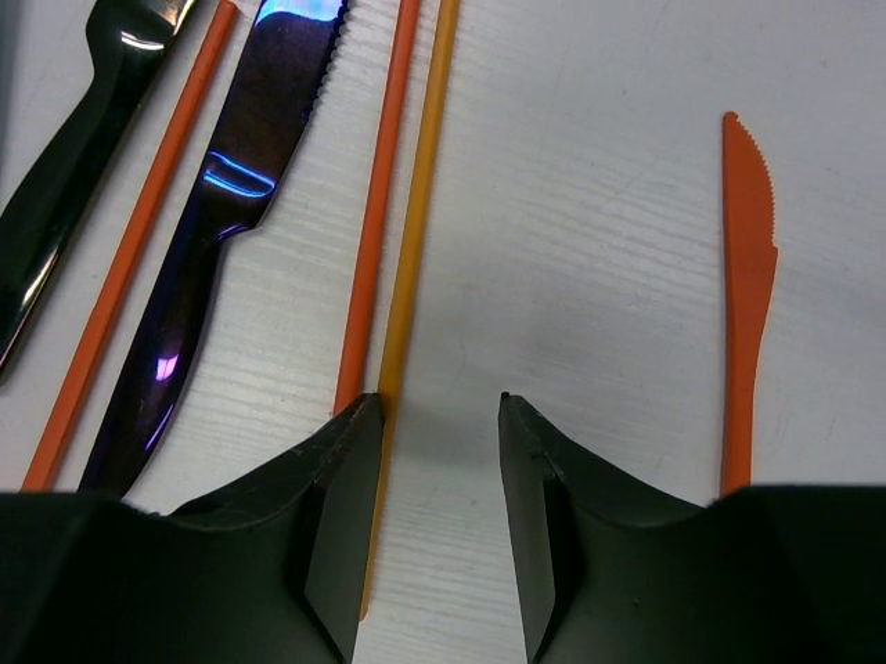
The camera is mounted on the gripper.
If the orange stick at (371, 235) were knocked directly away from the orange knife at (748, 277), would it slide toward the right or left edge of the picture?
left
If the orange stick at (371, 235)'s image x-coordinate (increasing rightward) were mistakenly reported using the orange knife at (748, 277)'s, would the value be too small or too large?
too large
